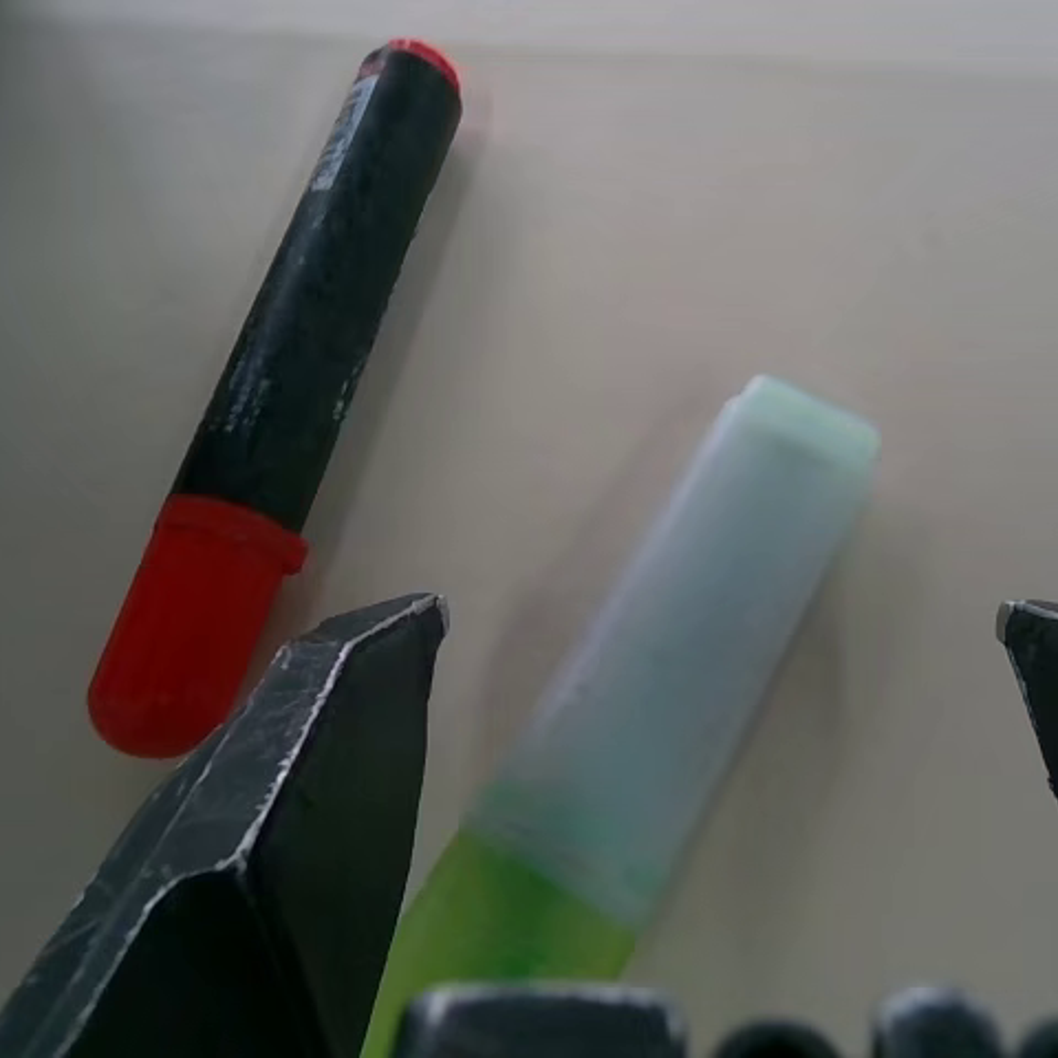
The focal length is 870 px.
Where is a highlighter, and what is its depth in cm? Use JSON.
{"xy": [684, 682], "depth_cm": 11.8}
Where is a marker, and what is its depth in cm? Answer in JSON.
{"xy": [274, 417], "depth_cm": 12.6}
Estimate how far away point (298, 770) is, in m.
0.062
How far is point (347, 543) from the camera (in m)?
0.131
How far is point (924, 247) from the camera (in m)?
0.156
